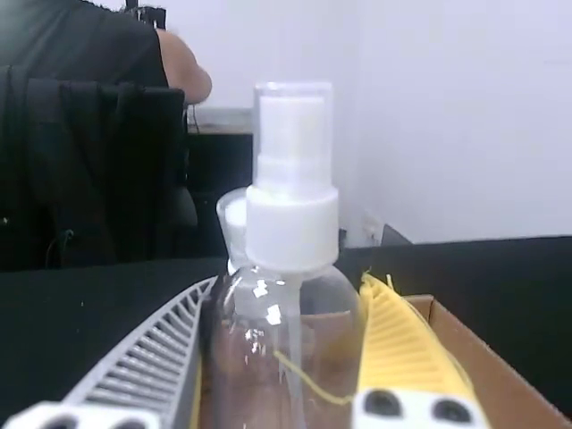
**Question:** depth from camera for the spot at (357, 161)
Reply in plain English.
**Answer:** Roughly 61.0 inches from the viewpoint.

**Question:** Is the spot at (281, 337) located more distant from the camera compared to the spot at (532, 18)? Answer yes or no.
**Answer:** No.

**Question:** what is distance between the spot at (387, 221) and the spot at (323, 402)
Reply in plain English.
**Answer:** About 50.9 inches apart.

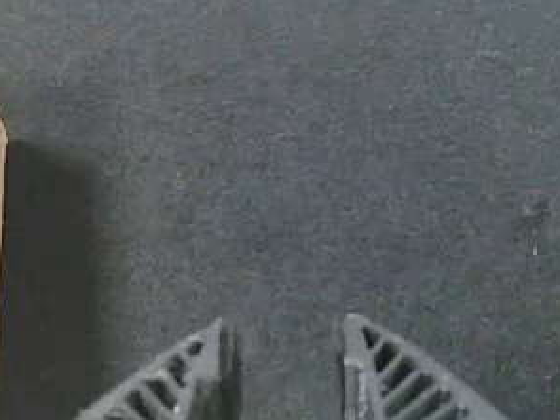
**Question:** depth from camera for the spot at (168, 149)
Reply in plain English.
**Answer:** Roughly 10.8 inches from the viewpoint.

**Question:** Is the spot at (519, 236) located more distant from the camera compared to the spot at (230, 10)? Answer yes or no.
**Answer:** No.

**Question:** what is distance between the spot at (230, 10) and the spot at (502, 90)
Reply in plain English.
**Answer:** About 4.0 inches apart.

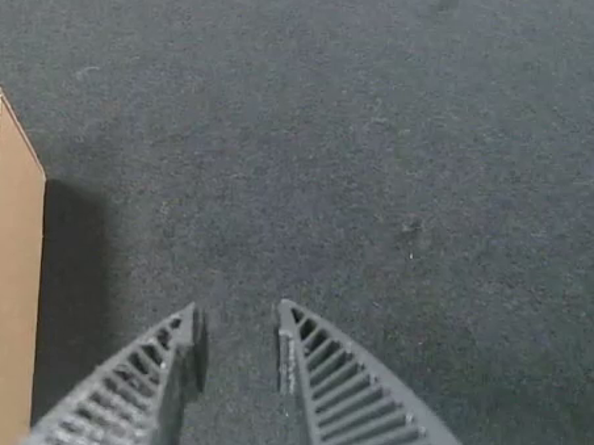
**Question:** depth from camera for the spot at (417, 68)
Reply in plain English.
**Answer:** Roughly 12.1 inches from the viewpoint.

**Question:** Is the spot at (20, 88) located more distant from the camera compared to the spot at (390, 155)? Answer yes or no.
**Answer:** Yes.

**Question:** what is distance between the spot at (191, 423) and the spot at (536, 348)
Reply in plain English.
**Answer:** About 4.8 inches apart.

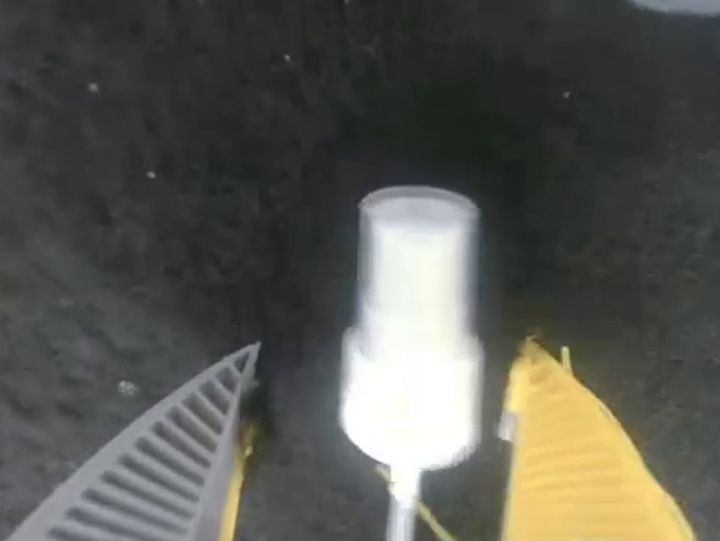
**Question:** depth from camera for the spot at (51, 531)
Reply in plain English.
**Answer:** Roughly 3.3 inches from the viewpoint.

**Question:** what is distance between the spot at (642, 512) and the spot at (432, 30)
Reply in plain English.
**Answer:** About 3.1 inches apart.

